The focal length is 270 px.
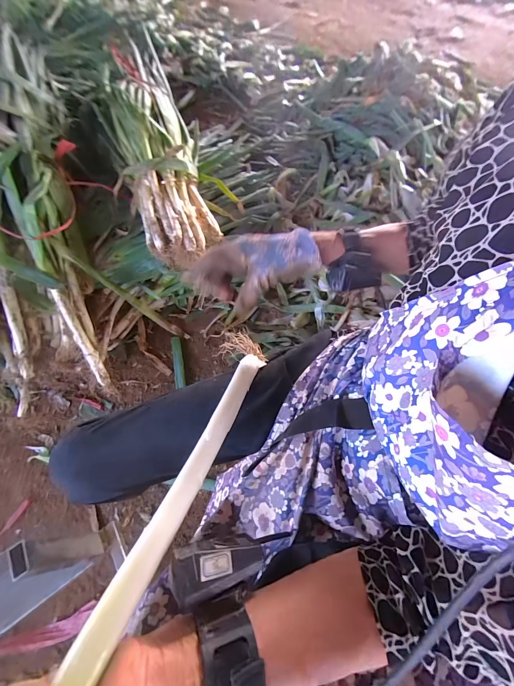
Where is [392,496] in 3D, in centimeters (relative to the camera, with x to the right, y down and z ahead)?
(12.0, 13.6, 24.2)

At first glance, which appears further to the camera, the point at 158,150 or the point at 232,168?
the point at 232,168

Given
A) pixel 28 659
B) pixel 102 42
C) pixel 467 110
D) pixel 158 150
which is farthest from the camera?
pixel 102 42

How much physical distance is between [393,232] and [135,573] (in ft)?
1.426

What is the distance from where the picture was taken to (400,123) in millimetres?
987

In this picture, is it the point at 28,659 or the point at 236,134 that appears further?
the point at 236,134

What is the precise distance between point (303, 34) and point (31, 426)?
287.5 centimetres

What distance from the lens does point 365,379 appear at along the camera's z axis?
265mm

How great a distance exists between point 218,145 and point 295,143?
316mm

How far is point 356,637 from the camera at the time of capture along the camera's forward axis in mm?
197

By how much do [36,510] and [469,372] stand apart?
907 mm

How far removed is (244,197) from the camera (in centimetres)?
92.3

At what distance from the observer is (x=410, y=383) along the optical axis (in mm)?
220

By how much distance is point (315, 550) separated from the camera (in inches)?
11.03

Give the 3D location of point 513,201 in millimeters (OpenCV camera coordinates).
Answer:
(151, -83, 161)

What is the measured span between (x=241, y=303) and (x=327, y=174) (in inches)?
36.55

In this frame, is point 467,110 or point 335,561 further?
point 467,110

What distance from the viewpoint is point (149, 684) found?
0.533 feet

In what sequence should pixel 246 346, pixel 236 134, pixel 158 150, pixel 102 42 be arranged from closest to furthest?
pixel 246 346
pixel 158 150
pixel 236 134
pixel 102 42

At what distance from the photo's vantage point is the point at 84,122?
814mm

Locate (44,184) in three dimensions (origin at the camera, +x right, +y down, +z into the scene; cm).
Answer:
(-51.4, -38.2, 66.2)

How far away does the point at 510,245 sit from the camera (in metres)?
0.161

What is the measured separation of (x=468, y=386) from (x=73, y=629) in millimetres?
852
